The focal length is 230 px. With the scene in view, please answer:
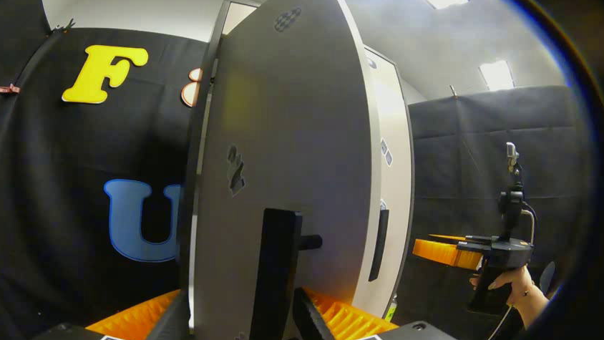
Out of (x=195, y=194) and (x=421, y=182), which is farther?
(x=421, y=182)

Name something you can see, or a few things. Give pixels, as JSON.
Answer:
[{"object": "small green bottle", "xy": [391, 311]}]

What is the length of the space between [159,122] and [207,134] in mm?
493

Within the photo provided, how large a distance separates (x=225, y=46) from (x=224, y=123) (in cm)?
20.0

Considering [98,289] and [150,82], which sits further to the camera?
[150,82]

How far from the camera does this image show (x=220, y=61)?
0.35 metres

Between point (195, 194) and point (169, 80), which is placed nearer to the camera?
point (195, 194)

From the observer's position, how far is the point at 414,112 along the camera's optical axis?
1.32 m

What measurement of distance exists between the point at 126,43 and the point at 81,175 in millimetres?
625

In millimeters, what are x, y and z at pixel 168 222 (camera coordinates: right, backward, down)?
(-449, -664, 203)

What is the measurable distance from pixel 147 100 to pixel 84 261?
687 mm

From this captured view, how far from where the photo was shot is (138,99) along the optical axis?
0.61 metres

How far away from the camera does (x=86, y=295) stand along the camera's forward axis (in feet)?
1.28

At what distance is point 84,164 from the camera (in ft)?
1.54

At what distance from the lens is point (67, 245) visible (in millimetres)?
392

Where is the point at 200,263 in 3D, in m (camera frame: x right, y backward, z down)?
(-0.146, -0.290, 0.159)

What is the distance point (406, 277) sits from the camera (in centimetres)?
111.7

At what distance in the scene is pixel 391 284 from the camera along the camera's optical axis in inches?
20.70
